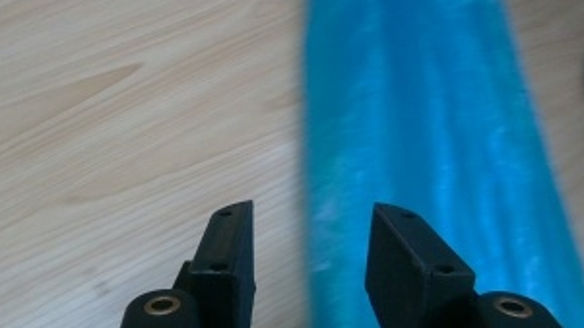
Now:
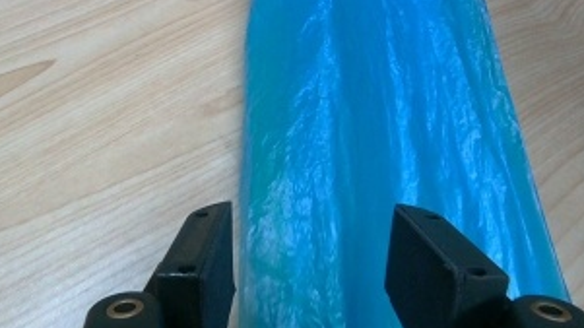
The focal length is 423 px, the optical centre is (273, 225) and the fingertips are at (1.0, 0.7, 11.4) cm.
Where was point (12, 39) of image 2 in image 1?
[107, 47]
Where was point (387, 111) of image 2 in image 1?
[424, 105]
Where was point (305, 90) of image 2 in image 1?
[354, 88]
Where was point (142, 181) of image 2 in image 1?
[217, 161]
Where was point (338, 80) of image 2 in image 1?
[384, 78]
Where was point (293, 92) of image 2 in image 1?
[344, 90]
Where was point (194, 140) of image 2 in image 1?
[260, 130]
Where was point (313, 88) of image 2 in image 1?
[362, 85]
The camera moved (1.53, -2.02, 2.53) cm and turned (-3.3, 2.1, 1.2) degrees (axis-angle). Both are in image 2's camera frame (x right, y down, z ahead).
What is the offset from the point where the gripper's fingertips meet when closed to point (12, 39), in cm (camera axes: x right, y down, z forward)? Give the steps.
Same point in image 1: (107, 47)
Lens distortion: small
Without the rotation = (107, 47) rotated by (3.3, -2.1, -1.2) degrees = (80, 18)
Disparity in x = 80 - 12 = 68 px
Pixels from centre = 80 - 273 = -193 px
Depth = (focal length · move right - pixels from centre · move ahead) / disparity = (423 · 1.53 - (-193) · 2.53) / 68 = (647.19 - (-488.29)) / 68 = 1135.48 / 68 = 16.7 cm
Right of the camera ≈ -10.4 cm
Down from the camera ≈ -7.5 cm
Offset = (right, down, depth) - fingertips = (-10.4, -7.5, 16.7) - (1.0, 0.7, 11.4) = (-11.4, -8.2, 5.3) cm
Would the fingertips close on that exact spot? no
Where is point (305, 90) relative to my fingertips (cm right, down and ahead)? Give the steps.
Same point in image 1: (354, 88)
Lens distortion: small
Without the rotation = (354, 88) rotated by (3.3, -2.1, -1.2) degrees = (336, 60)
Disparity in x = 336 - 305 = 31 px
Pixels from centre = 336 - 273 = 63 px
Depth = (focal length · move right - pixels from centre · move ahead) / disparity = (423 · 1.53 - 63 · 2.53) / 31 = (647.19 - 159.39) / 31 = 487.8 / 31 = 15.7 cm
Right of the camera = (x - centre x) · depth / focal length = (305 - 273) · 15.7 / 423 = 1.2 cm
Down from the camera = (y - centre y) · depth / focal length = (90 - 225) · 15.7 / 423 = -5.0 cm
Offset = (right, down, depth) - fingertips = (1.2, -5.0, 15.7) - (1.0, 0.7, 11.4) = (0.2, -5.7, 4.3) cm
Would the fingertips close on that exact spot? no
